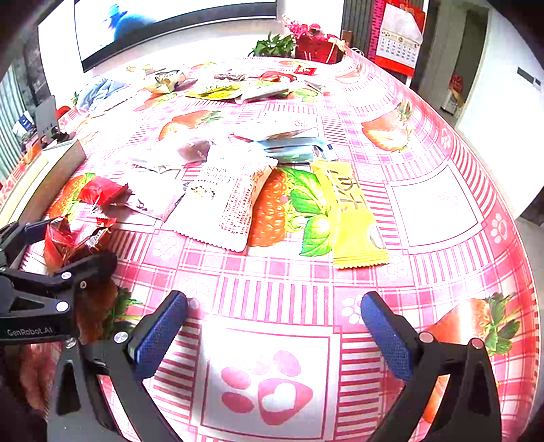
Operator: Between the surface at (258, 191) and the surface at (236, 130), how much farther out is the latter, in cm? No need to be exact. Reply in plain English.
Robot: Measured from the camera, the surface at (236, 130) sits behind the surface at (258, 191) by 4 cm.
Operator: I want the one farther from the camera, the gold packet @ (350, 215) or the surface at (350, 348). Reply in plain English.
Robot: Between the surface at (350, 348) and the gold packet @ (350, 215), the one that lies farther from the camera is the gold packet @ (350, 215).
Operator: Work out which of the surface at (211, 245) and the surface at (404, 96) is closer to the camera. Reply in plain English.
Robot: Comparing the surface at (211, 245) with the surface at (404, 96), the nearer to the camera is the surface at (211, 245).
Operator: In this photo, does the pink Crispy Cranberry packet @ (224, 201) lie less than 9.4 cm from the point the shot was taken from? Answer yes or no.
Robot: No
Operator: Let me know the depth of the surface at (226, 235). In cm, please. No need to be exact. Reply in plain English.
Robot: The estimated depth of the surface at (226, 235) from the camera is 13 cm.
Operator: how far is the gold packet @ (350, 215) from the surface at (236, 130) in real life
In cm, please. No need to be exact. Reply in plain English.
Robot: The surface at (236, 130) and the gold packet @ (350, 215) are 14 cm apart.
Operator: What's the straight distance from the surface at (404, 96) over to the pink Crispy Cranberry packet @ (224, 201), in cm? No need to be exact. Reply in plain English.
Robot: The direct distance between the surface at (404, 96) and the pink Crispy Cranberry packet @ (224, 201) works out to 25 cm.
